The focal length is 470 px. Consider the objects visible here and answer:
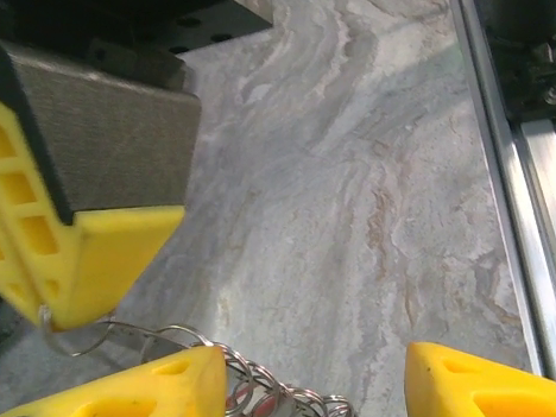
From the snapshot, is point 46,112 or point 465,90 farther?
point 465,90

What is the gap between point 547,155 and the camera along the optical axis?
321mm

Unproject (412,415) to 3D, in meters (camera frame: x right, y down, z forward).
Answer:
(0.026, 0.040, 0.089)

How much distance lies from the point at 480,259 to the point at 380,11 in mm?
315

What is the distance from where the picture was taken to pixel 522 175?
1.045 feet

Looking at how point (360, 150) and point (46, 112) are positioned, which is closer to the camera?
point (46, 112)

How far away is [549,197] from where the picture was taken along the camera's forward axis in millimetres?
302

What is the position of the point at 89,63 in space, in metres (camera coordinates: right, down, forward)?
(-0.044, -0.034, 0.112)

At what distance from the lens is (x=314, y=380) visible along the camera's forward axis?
0.289 m

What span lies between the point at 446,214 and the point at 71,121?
27.6 centimetres

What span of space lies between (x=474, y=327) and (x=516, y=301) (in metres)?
0.030

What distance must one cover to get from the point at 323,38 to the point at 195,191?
8.68 inches

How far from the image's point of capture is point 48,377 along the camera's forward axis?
0.366 m

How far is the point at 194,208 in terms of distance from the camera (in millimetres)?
416

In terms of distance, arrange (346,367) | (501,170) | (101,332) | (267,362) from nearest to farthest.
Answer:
(346,367) → (267,362) → (501,170) → (101,332)

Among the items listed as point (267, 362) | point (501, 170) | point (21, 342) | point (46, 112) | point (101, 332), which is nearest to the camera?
point (46, 112)

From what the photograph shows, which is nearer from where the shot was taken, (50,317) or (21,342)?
(50,317)

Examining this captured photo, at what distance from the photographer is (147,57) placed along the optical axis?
130 mm

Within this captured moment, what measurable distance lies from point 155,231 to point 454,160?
0.922 ft

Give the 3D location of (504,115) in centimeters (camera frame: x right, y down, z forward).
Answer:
(17.8, -7.3, 35.4)

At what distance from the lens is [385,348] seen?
11.20 inches

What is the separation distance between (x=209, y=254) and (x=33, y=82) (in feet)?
0.963

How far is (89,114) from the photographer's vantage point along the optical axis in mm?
103
